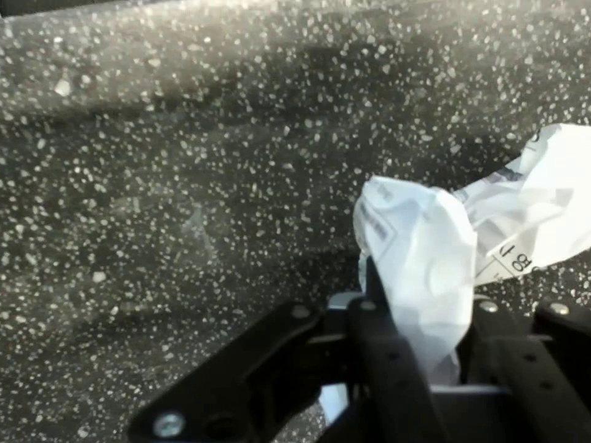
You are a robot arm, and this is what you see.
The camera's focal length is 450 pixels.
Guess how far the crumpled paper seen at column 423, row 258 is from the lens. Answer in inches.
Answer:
4.8 in
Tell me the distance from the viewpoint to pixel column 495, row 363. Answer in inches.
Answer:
3.7 in
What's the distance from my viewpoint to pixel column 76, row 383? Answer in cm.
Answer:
20.2 cm
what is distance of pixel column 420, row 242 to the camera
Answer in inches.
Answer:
4.9 in
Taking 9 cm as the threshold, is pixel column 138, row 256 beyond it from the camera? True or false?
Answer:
true
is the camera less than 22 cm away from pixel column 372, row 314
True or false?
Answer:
true
